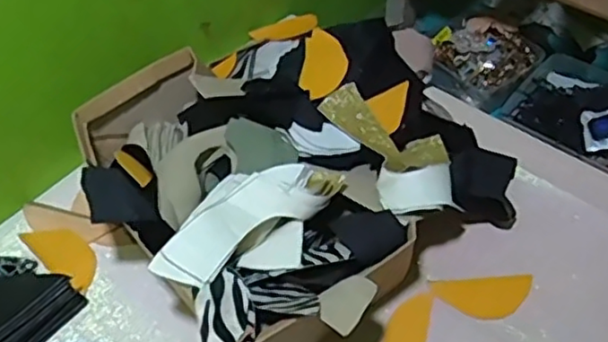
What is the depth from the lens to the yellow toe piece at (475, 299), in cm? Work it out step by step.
Edge pixels: (430, 290), (532, 282)
Physical size across the line of sight ≈ 10.5 cm
Size in pixels = √((532 − 430)² + (290 − 282)²) = 102 px
Focal length ≈ 650 px
Distance from the camera = focal length × physical size ÷ size in pixels = 650 × 10.5 ÷ 102 = 66.9 cm
